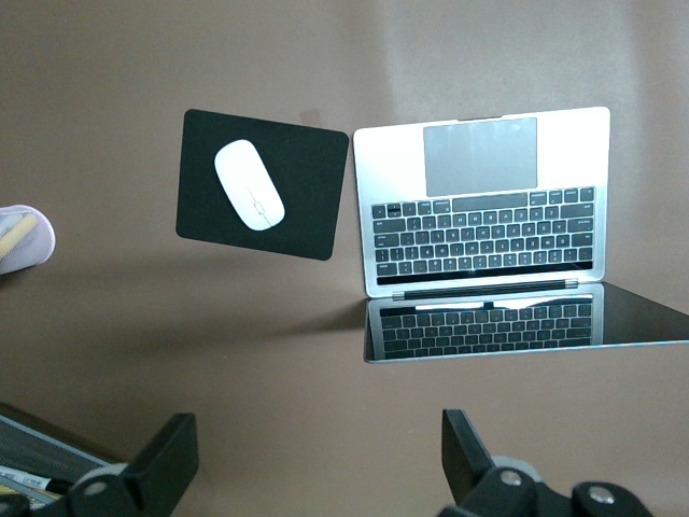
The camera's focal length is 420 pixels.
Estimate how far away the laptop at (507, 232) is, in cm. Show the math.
True span ≈ 30.3 cm
Edge pixels: (361, 245), (605, 225)
Span in pixels = √((605 − 361)² + (245 − 225)²) = 245 px
Distance = focal length × true span ÷ span in pixels = 420 × 30.3 ÷ 245 = 51.9 cm
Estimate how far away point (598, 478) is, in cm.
58.4
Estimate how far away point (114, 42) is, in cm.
50.0
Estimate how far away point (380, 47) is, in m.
0.488
